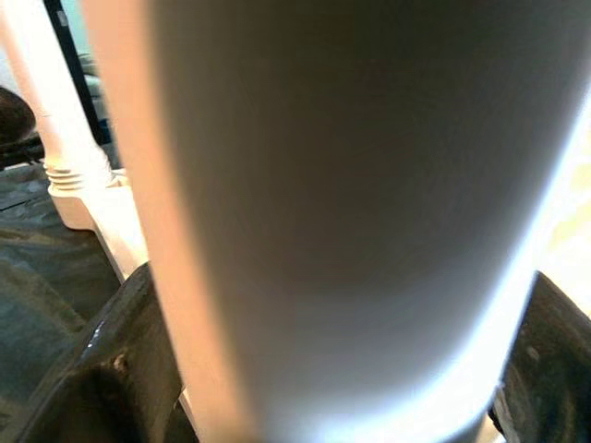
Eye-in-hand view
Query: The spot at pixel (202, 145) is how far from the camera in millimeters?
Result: approx. 48 mm
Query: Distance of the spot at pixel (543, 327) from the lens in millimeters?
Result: approx. 62 mm
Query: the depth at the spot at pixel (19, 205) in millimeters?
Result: approx. 370 mm
